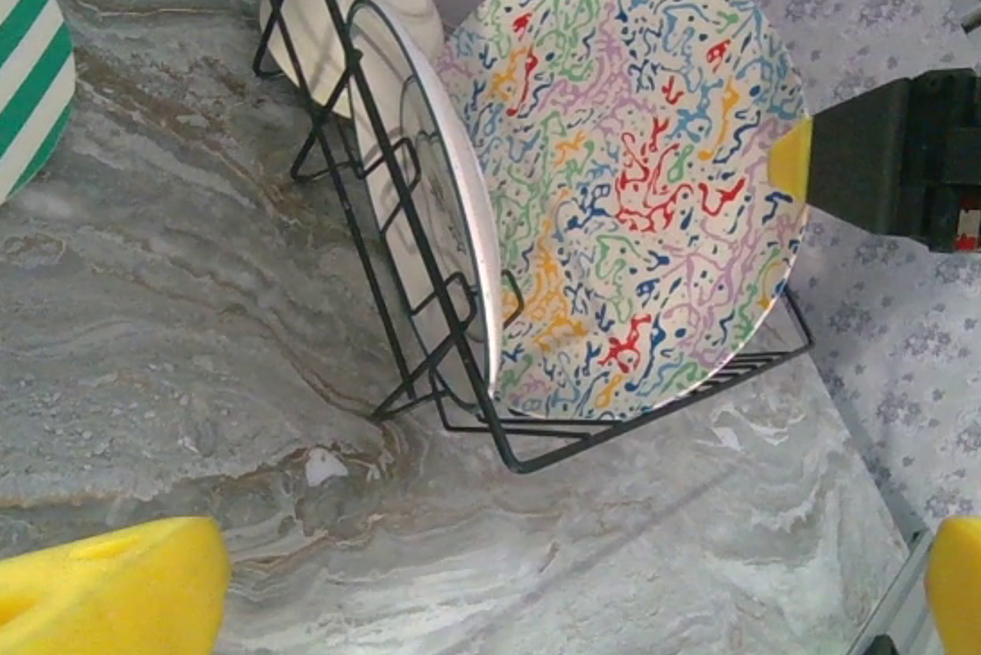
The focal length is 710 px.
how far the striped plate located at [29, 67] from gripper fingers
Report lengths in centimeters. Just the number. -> 36.8
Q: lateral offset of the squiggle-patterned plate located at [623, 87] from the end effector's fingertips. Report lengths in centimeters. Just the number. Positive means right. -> 2.5
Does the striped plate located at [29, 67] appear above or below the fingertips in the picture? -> above
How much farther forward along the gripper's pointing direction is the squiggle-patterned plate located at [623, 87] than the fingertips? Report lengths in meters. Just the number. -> 0.316
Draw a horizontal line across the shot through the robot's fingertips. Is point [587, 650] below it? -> yes
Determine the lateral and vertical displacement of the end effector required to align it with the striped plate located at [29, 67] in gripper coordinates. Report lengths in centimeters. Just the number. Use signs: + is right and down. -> [-25.4, -2.7]
